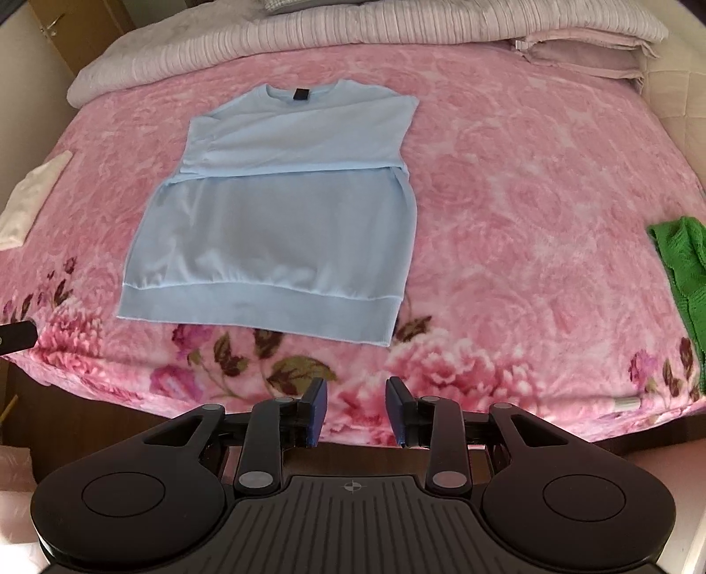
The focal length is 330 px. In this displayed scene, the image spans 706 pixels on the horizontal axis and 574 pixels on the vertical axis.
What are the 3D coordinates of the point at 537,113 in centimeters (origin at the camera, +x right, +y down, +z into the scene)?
(36.8, -38.9, 50.4)

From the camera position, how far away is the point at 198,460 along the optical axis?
6.0 cm

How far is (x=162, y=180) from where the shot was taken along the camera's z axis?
0.520m

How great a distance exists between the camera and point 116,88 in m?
0.702

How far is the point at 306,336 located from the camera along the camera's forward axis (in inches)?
14.65

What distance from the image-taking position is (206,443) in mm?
69

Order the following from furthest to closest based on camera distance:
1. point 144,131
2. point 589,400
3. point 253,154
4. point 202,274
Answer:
1. point 144,131
2. point 253,154
3. point 202,274
4. point 589,400

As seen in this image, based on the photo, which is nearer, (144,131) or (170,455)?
(170,455)

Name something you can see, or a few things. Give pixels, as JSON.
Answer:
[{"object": "crumpled green garment", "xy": [680, 277]}]

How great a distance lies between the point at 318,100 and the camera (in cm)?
54.5

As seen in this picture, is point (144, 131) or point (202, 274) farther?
point (144, 131)

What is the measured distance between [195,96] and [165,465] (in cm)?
87.1

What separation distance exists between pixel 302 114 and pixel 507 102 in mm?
409

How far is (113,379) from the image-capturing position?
1.241ft

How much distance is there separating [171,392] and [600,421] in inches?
22.12

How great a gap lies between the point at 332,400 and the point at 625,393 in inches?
14.78

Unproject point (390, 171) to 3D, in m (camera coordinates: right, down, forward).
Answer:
(0.053, -0.195, 0.447)

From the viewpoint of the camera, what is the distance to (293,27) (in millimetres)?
583
